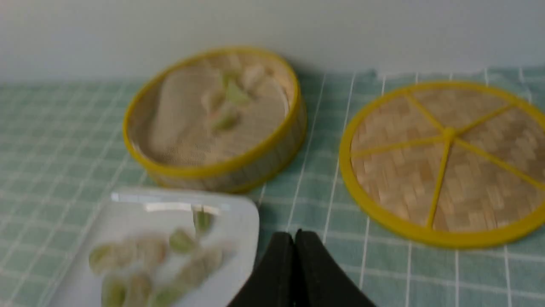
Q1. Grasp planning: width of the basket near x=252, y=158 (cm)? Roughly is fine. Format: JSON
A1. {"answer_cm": 25}

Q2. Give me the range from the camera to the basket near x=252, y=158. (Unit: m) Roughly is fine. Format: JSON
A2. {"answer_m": 0.48}

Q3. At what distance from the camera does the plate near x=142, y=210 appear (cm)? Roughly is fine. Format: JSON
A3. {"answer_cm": 54}

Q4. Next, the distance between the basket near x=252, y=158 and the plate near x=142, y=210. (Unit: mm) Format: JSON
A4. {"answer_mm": 183}

